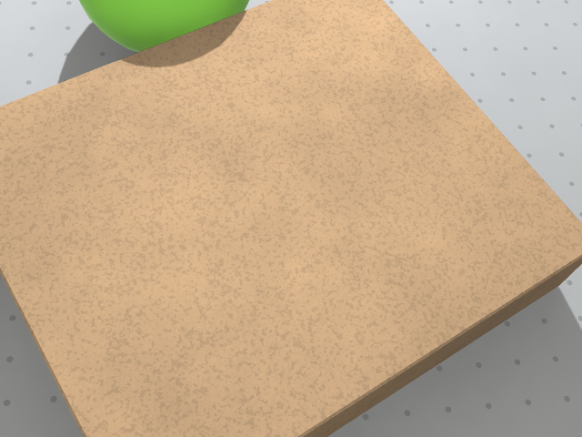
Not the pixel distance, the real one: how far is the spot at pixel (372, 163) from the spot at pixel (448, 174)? roughly 1.1 inches
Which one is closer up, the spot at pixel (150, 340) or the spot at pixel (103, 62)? the spot at pixel (150, 340)
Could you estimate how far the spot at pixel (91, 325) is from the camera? roughly 9.0 inches
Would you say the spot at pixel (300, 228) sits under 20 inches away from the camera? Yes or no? yes
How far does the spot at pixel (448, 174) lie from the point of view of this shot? roughly 10.7 inches
